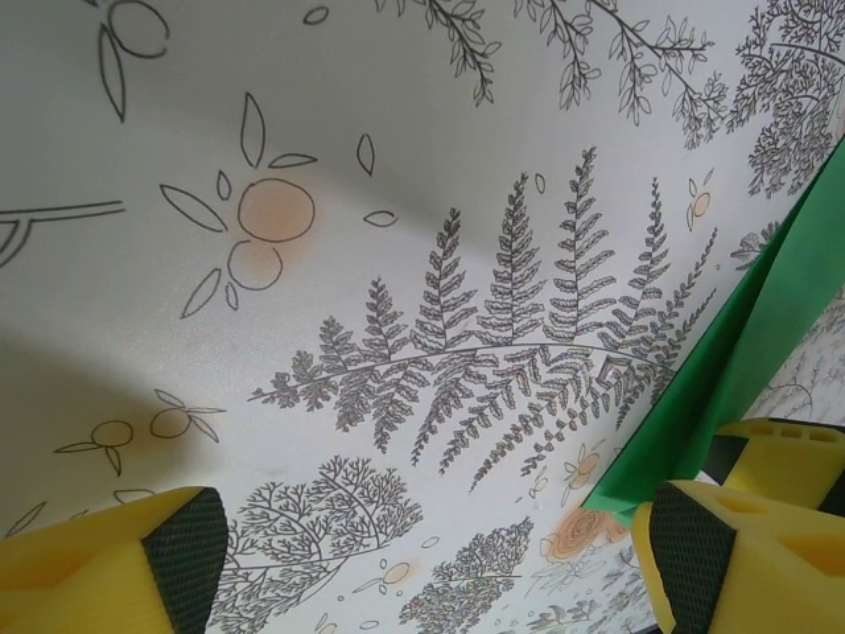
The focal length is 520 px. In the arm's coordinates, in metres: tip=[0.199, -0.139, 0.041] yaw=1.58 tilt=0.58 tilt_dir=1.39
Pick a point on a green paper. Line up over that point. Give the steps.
Green paper: at (796, 276)
Spot straight below the gripper: (359, 409)
Gap right in the picture ≈ 0.198 m
Gap up in the picture ≈ -0.022 m, ignoring height (the point only appears above the landing spot because of the viewpoint)
Picture right, in the arm's axes = (cos(yaw), sin(yaw)) = (cos(1.58), sin(1.58)) = (-0.009, 1.000)
Picture up, in the arm's axes = (-sin(yaw), cos(yaw)) = (-1.000, -0.009)
Move = gap right × picture right + gap up × picture up = 0.198 × (-0.009, 1.000) + (-0.022) × (-1.000, -0.009) = (0.020, 0.198) m
New position = tip + move = (0.199, -0.139) + (0.020, 0.198) = (0.219, 0.059) m
Length of the move = √(0.020² + 0.198²) = 0.199 m
Lined up before moving (within 0.02 m)? 0.199 ≥ 0.02, so no
